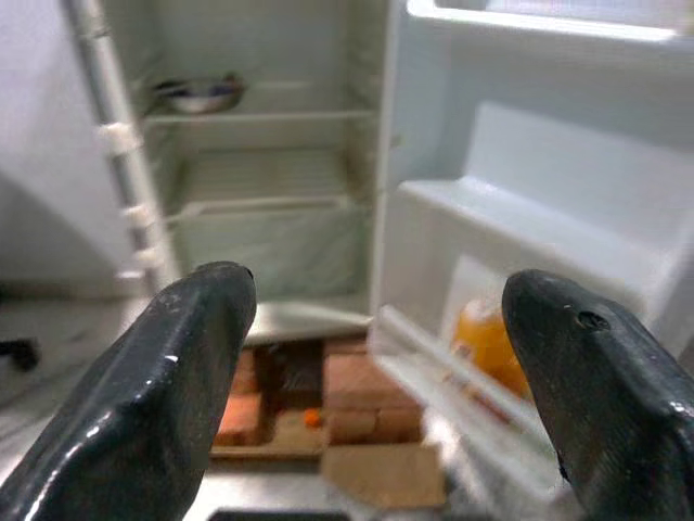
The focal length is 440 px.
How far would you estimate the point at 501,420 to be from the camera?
23.71 inches

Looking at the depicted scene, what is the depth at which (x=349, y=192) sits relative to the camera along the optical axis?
878 millimetres

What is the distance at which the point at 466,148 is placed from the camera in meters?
0.572

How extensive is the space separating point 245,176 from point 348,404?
50.3cm

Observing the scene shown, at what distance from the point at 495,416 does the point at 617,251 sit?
0.284 meters

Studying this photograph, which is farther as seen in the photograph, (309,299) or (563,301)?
(309,299)

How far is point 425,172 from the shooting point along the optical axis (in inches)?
23.70

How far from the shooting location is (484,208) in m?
0.556

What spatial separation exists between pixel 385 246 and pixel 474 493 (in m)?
0.583

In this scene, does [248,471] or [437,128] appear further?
[248,471]

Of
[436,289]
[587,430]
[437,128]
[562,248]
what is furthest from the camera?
[436,289]

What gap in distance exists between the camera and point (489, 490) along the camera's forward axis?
35.18 inches

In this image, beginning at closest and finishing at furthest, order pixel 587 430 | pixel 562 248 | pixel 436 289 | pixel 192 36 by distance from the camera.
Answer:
pixel 587 430
pixel 562 248
pixel 436 289
pixel 192 36

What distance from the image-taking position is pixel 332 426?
0.886 m

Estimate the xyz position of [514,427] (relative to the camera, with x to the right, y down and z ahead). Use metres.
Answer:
(0.219, 0.224, 0.588)

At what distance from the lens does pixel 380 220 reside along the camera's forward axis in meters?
0.631

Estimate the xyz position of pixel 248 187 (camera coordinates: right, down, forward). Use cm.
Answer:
(-20.2, -14.4, 87.2)

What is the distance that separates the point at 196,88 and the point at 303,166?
27.8 cm

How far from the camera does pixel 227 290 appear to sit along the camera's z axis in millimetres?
84

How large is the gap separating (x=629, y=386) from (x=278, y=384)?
1048 millimetres

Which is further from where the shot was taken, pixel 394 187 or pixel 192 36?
pixel 192 36

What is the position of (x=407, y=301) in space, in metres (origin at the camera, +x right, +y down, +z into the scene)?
(0.091, 0.067, 0.717)

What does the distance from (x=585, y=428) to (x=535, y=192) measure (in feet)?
1.613
